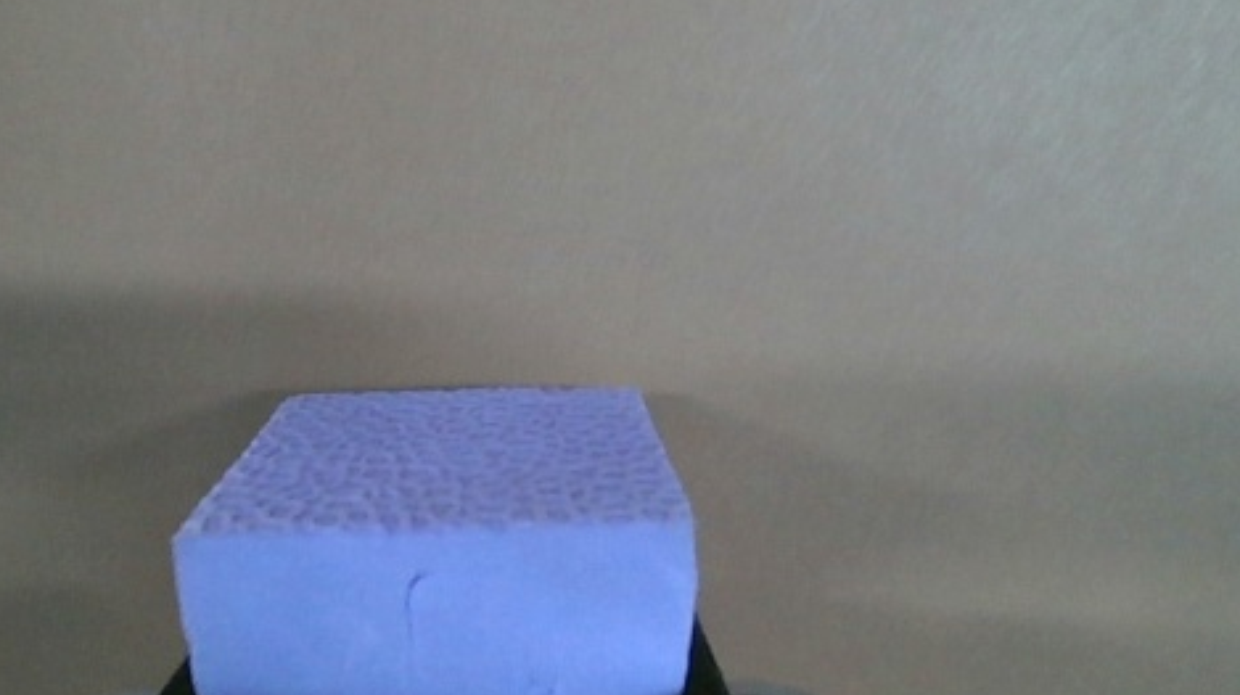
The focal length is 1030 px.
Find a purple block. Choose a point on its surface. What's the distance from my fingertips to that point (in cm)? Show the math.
Where the fingertips would meet: pixel (462, 619), depth ≈ 16.4 cm
Purple block: pixel (437, 585), depth ≈ 11.7 cm
Ahead = object depth − fingertip depth = 11.7 − 16.4 = -4.7 cm
Right of the fingertips ≈ 0.0 cm
Down from the fingertips ≈ -2.1 cm
Distance = √(ahead² + right² + down²) = √((-4.7)² + 0.0² + (-2.1)²) = 5.1 cm
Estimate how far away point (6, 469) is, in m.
0.190
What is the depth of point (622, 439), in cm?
15.3
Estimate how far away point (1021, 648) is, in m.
0.182
